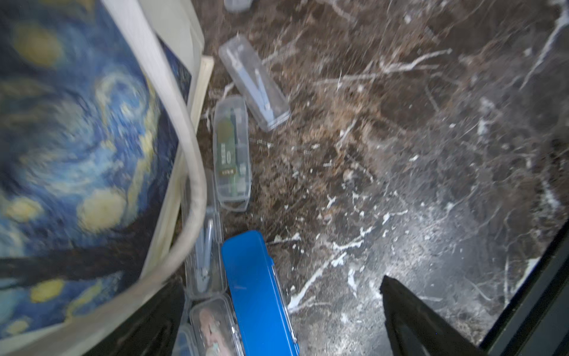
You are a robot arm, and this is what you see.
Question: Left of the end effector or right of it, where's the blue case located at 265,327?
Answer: left

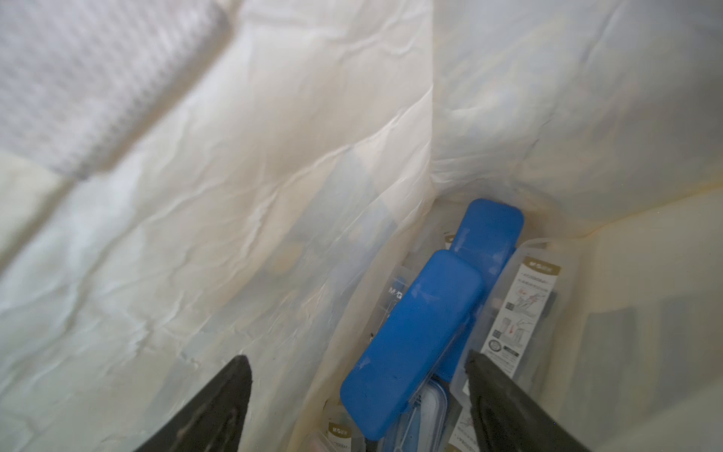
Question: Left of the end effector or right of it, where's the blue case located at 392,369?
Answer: right

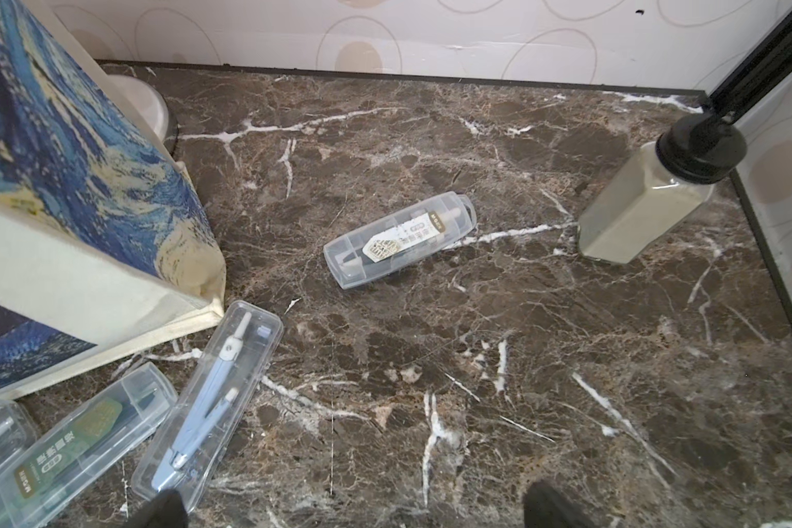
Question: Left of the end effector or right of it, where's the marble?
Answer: right

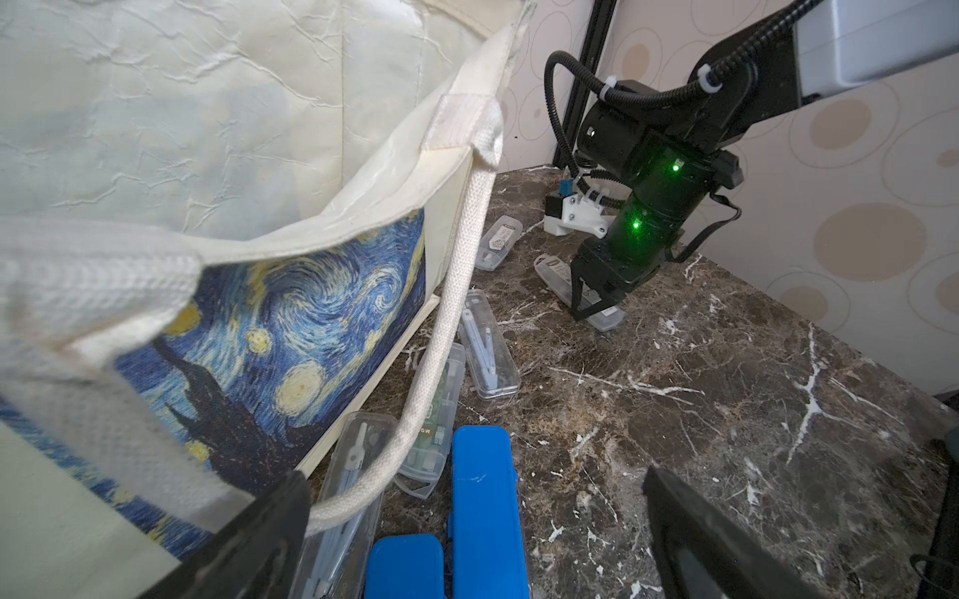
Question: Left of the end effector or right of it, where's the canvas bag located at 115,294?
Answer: left

